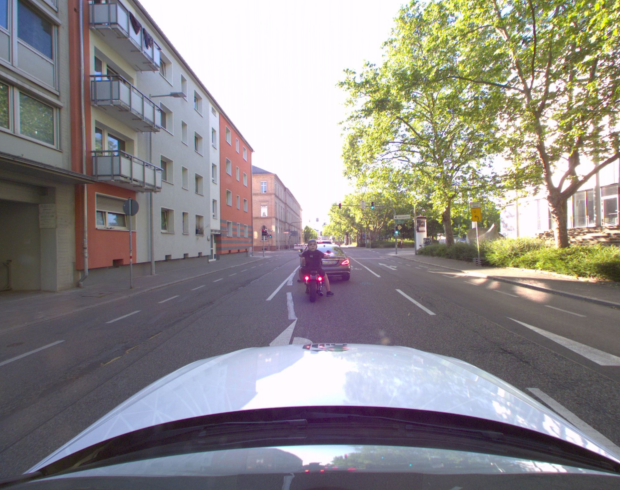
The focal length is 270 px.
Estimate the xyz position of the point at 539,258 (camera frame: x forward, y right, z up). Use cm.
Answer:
(1081, 942, -56)

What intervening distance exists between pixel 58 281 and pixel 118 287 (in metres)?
1.61

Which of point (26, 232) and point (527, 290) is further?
point (26, 232)

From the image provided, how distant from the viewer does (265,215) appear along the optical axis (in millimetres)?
54977

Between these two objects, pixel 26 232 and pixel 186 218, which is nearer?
pixel 26 232

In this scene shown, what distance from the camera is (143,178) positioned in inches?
453

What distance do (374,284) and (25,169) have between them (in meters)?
10.6

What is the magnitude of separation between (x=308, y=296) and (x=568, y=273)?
32.2 ft

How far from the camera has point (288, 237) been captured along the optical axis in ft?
210

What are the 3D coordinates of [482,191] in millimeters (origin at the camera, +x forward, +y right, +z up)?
(18617, 12176, 3686)

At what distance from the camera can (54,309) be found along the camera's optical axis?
7.14 m

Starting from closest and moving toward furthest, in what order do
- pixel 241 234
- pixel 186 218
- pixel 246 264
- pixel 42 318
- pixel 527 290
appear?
1. pixel 42 318
2. pixel 527 290
3. pixel 186 218
4. pixel 246 264
5. pixel 241 234

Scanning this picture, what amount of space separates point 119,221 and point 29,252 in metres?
3.42

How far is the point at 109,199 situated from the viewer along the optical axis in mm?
11467

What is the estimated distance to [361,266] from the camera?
16.5m

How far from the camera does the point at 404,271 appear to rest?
13426 millimetres

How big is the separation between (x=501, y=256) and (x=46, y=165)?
17.9m

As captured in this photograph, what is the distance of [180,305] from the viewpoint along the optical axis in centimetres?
723

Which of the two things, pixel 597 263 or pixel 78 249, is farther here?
pixel 78 249

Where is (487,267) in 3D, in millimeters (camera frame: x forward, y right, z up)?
(13379, 8953, -1132)

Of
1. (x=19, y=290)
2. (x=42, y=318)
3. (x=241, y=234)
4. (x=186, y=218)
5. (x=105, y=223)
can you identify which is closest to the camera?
(x=42, y=318)

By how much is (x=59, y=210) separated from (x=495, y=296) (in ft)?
44.9

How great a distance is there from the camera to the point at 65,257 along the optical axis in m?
9.50
